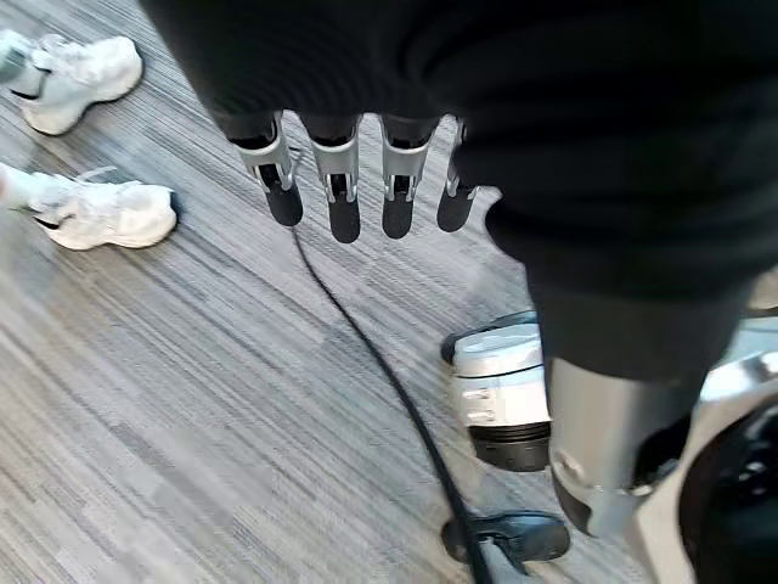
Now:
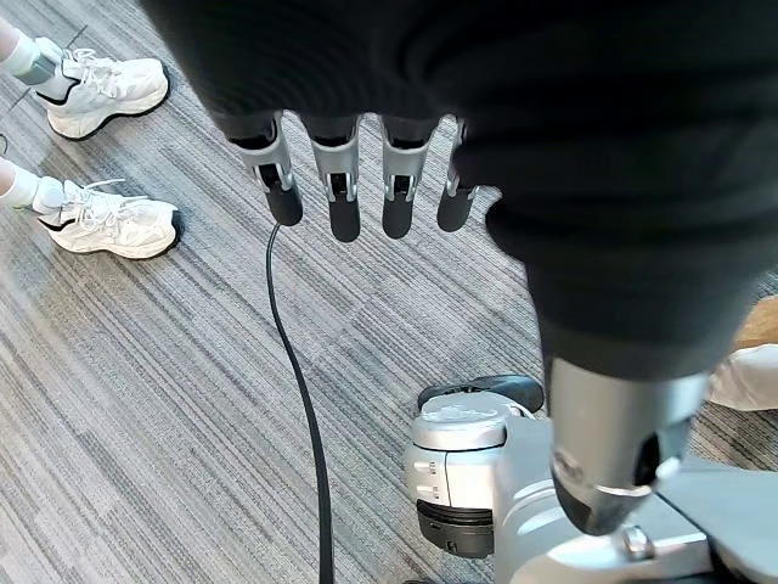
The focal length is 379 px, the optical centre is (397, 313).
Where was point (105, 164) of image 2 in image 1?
[90, 156]
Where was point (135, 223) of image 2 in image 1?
[134, 210]
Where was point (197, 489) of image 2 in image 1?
[237, 461]
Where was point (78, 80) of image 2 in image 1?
[50, 71]
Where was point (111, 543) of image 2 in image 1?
[160, 523]
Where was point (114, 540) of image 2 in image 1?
[163, 520]
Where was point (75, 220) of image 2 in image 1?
[74, 215]
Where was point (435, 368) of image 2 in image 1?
[454, 314]
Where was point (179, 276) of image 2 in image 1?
[185, 259]
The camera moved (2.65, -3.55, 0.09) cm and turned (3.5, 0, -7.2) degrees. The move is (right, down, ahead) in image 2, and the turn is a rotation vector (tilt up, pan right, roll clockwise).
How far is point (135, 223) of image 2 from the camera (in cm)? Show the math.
Same point in image 1: (134, 210)
Lens distortion: small
Without the rotation = (134, 210) rotated by (-3.5, 0, 7.2) degrees = (152, 203)
Parallax in y = 203 - 223 = -20 px
Pixels from centre = 203 - 313 = -110 px
Depth = (focal length · move down - pixels from centre · move ahead) / parallax = (379 · (-3.55) - (-110) · 0.09) / (-20) = (-1345.45 - (-9.9)) / (-20) = -1335.55 / (-20) = 66.8 cm
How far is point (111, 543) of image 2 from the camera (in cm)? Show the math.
Same point in image 1: (160, 523)
Lens distortion: small
Without the rotation = (160, 523) rotated by (-3.5, 0, 7.2) degrees = (125, 521)
Parallax in y = 521 - 543 = -22 px
Pixels from centre = 521 - 313 = 208 px
Depth = (focal length · move down - pixels from centre · move ahead) / parallax = (379 · (-3.55) - 208 · 0.09) / (-22) = (-1345.45 - 18.72) / (-22) = -1364.17 / (-22) = 62.0 cm
